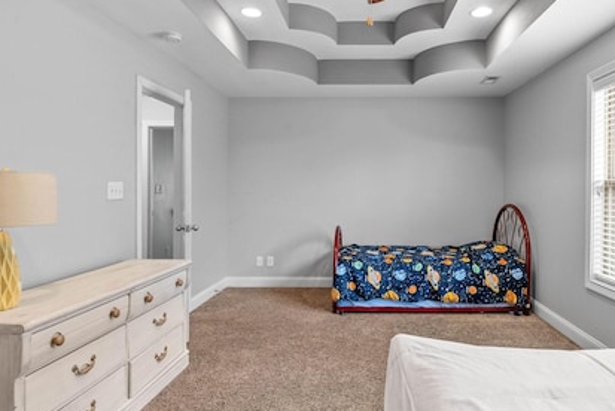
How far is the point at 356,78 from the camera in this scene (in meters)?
4.22

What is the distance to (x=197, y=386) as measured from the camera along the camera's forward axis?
2600 millimetres

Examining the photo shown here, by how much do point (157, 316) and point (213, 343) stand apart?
845 millimetres

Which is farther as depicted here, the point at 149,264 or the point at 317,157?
the point at 317,157

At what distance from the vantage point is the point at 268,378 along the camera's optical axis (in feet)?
8.66

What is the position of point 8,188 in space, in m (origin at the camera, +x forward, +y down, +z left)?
(1.71, -0.07, 1.14)

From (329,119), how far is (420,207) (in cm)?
155

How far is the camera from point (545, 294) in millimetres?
3420

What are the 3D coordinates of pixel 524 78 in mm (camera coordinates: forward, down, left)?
(3636, -1284, -2199)

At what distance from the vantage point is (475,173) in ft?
15.0

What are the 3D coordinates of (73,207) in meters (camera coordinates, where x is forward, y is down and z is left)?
(2.54, 0.00, 1.35)

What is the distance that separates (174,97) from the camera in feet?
11.8

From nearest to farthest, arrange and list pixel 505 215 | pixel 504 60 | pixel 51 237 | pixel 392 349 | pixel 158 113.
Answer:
1. pixel 392 349
2. pixel 51 237
3. pixel 504 60
4. pixel 505 215
5. pixel 158 113

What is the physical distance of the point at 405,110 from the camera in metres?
4.65

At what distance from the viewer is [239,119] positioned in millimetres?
4961

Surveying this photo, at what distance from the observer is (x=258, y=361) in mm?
2909

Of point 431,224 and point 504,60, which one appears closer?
point 504,60

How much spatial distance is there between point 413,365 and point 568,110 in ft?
9.24

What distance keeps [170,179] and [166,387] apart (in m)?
3.87

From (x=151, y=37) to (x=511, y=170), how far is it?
12.5 ft

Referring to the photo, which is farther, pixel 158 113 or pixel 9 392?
pixel 158 113

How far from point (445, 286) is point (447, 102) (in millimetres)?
2266

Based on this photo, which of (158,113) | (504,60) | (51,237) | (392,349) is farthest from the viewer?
(158,113)
